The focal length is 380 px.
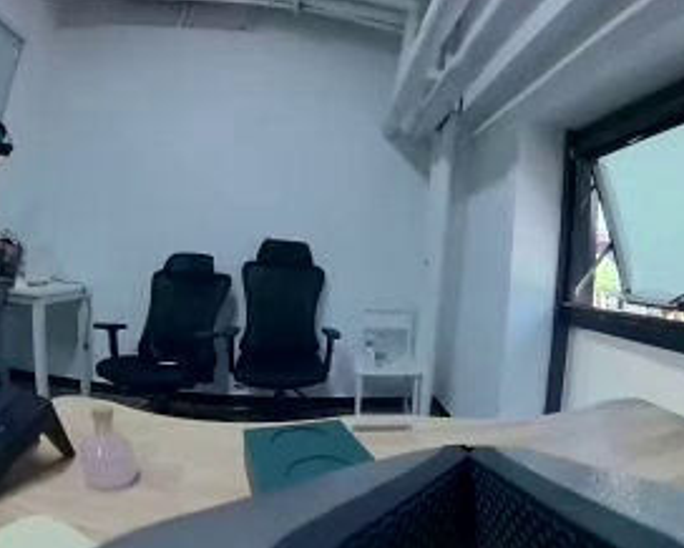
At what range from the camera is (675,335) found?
90.1cm

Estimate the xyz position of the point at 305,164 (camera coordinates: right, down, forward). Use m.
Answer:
(-0.270, -0.752, 2.665)

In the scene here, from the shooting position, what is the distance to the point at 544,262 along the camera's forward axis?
1.597 metres

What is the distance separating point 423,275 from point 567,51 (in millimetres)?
1556

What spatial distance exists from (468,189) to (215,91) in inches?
74.69

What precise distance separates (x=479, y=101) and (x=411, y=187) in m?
0.890

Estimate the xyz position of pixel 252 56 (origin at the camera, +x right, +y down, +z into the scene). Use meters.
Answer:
(-0.715, -1.540, 2.628)

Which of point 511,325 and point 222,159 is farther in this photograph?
point 222,159

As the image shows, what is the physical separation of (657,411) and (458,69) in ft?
5.336

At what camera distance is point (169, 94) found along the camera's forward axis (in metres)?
2.591

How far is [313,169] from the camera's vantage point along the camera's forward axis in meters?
2.671

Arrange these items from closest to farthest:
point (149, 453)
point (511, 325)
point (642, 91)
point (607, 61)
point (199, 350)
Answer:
point (149, 453) → point (607, 61) → point (642, 91) → point (511, 325) → point (199, 350)

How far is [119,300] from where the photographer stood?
261.0 centimetres

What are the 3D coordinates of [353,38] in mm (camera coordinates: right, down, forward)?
(-4, -1776, 2668)

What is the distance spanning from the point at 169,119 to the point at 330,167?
1.175m

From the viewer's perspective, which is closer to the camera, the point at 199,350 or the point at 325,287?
the point at 199,350

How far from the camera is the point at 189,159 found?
2.610m

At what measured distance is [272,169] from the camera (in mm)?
2651

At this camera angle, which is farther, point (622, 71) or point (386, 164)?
point (386, 164)

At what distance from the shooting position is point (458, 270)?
2.413 meters

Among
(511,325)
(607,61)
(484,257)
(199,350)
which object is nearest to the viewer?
(607,61)

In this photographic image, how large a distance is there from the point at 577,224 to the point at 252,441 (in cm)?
164.7

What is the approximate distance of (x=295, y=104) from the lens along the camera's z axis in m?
2.652
